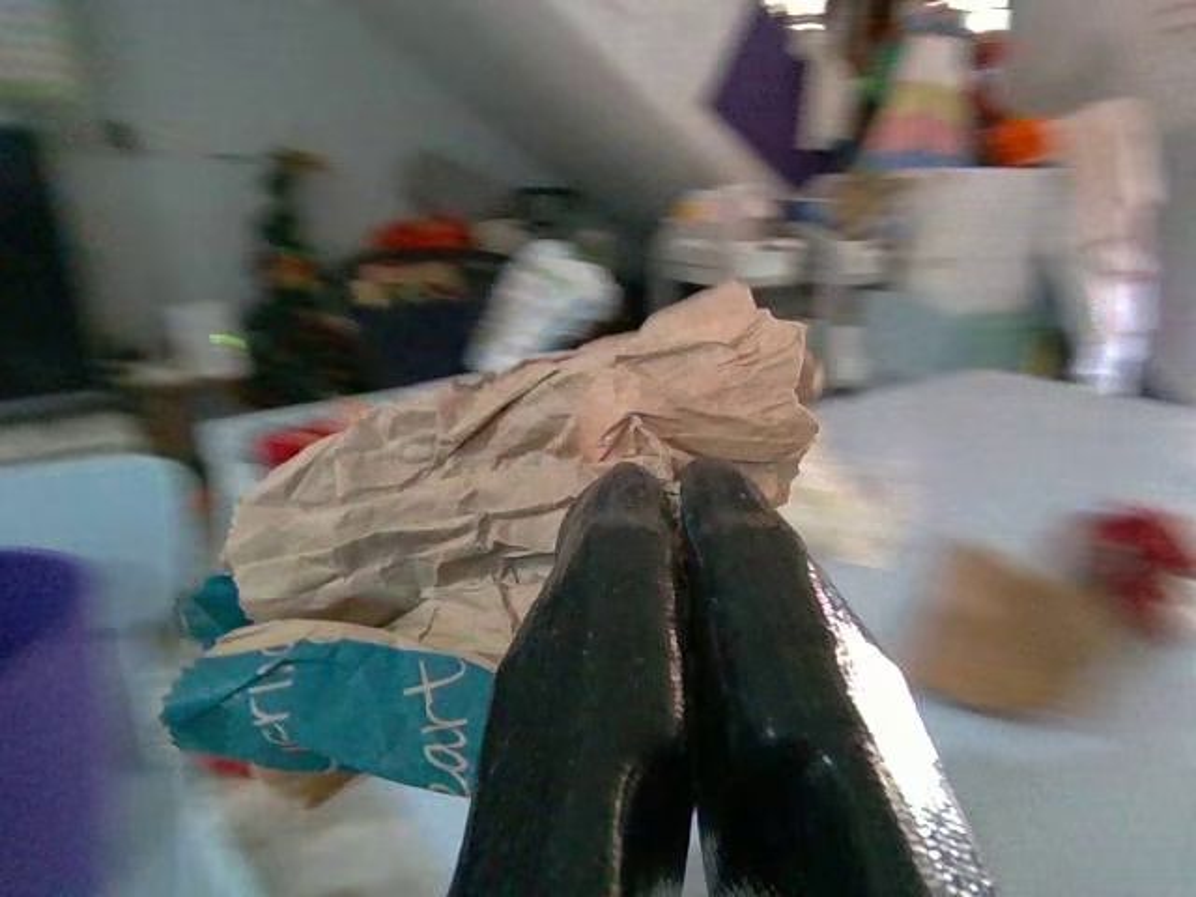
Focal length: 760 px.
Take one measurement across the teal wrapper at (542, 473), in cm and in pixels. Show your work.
Actual size: about 11.7 cm
Edges: (234, 758), (745, 287)
Size in pixels = sqrt((745 - 234)^2 + (758 - 287)^2) = 695 px
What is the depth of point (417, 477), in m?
0.13
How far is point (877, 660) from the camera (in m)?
0.07
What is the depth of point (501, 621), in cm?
11.8
